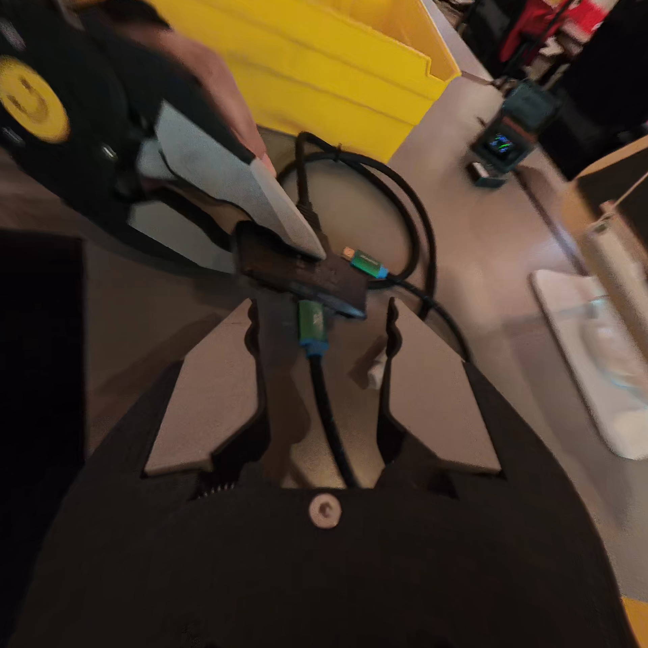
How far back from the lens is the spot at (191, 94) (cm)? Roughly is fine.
Around 11 cm.
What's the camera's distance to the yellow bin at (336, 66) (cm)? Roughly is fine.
Close to 23 cm.
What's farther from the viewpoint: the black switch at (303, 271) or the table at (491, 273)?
I'd go with the table.
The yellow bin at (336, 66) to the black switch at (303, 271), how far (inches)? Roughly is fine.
roughly 8 in
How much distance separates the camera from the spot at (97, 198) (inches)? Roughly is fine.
6 in.
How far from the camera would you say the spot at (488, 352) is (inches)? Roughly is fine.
Roughly 10 in from the viewpoint.
